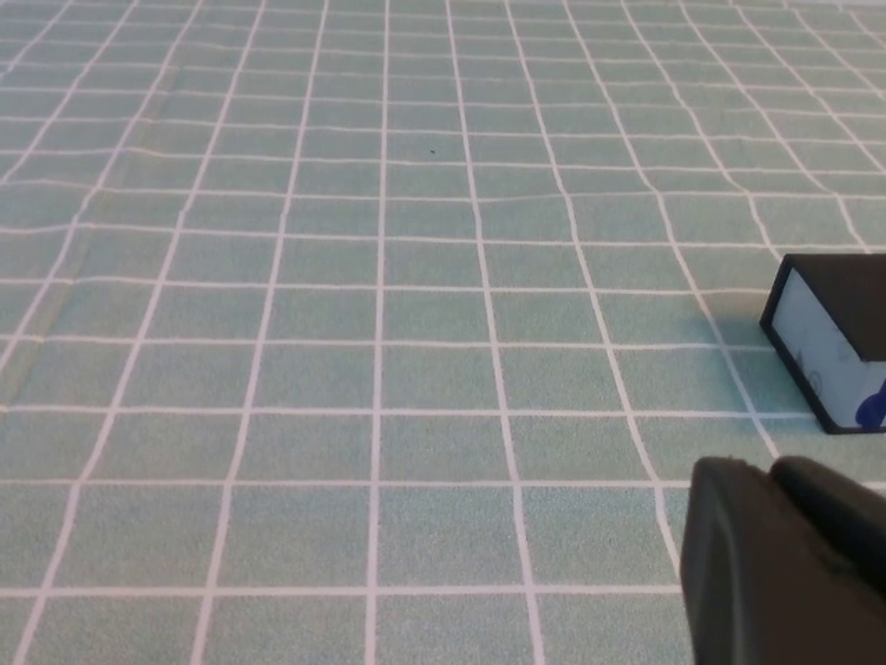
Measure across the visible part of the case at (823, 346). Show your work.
Actual span ≈ 7.1 cm
Endpoints: (823, 254), (823, 426)
Span in pixels = 426 - 254 = 172 px
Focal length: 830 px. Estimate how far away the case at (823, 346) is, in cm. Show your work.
Distance = focal length × actual span / span in pixels = 830 × 7.1 / 172 = 34.3 cm
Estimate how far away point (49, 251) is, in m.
0.388
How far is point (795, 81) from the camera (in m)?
0.583
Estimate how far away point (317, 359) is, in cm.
33.7
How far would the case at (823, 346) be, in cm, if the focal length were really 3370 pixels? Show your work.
Distance = focal length × actual span / span in pixels = 3370 × 7.1 / 172 = 139.1 cm
